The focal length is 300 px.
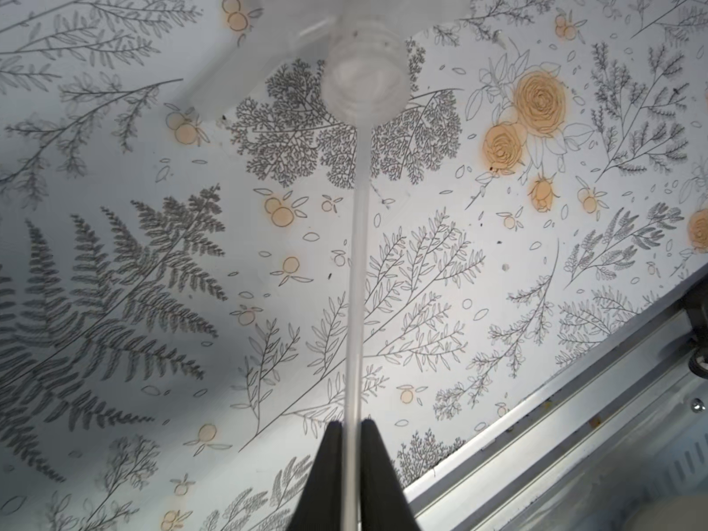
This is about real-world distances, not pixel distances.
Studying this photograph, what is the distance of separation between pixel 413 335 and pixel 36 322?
183mm

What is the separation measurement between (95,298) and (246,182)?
0.283ft

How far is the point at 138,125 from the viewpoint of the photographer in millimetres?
140

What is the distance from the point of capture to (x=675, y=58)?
8.65 inches

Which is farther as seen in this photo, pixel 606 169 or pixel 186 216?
pixel 606 169

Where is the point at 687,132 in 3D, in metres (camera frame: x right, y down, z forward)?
(0.243, -0.091, 0.222)

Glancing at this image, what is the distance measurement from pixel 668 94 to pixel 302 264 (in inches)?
11.21

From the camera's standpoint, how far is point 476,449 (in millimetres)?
183

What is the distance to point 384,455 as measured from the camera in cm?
7.3

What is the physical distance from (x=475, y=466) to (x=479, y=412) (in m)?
0.03

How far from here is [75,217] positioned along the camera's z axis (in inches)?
5.29

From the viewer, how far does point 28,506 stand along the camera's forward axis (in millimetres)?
130

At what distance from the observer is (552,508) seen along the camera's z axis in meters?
0.19

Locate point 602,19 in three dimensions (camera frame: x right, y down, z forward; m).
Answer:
(0.168, -0.157, 0.205)

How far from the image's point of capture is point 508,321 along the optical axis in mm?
187

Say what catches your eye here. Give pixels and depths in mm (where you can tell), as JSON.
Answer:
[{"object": "floral table", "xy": [55, 193], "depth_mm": 133}, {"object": "clear nozzle", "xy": [366, 83]}]

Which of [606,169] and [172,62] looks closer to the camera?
[172,62]
